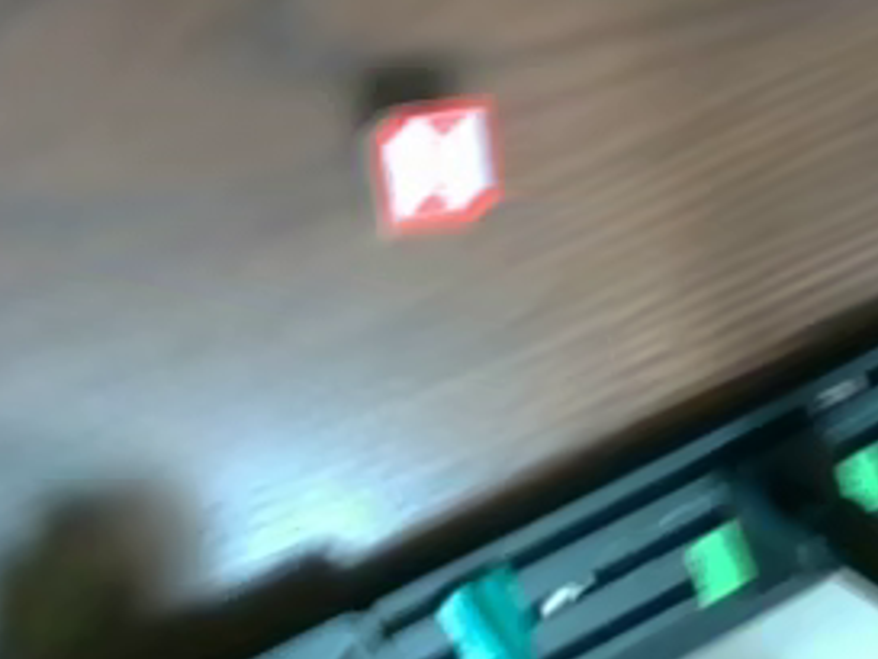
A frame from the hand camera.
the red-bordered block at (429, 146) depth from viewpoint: 29.2 centimeters
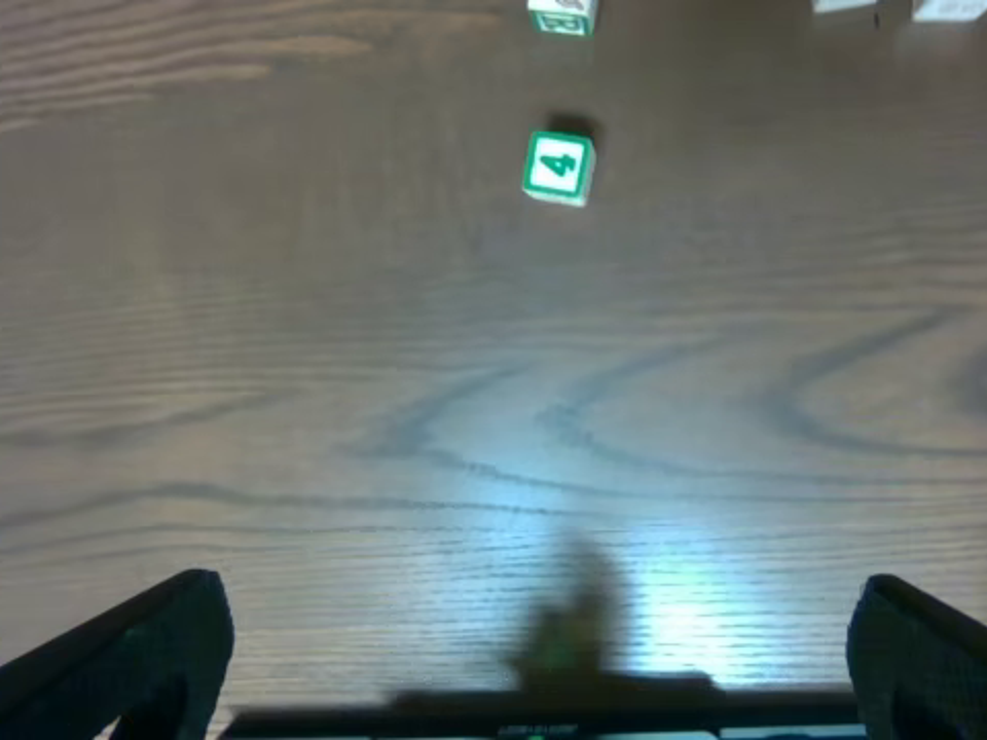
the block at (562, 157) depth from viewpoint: 32.3 centimeters
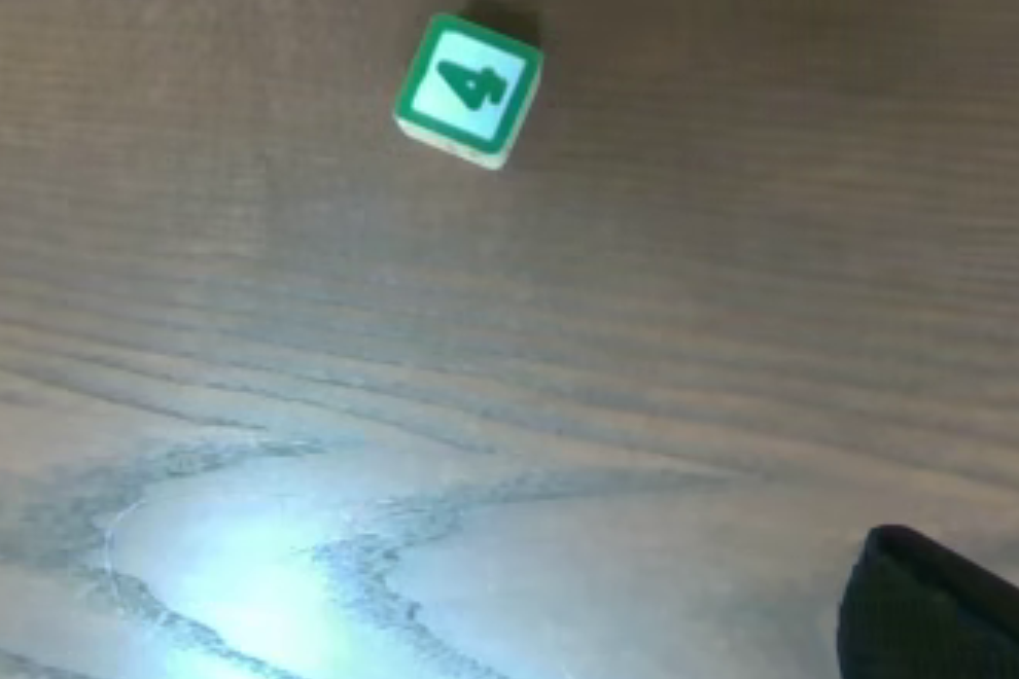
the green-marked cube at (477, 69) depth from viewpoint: 25.2 centimeters
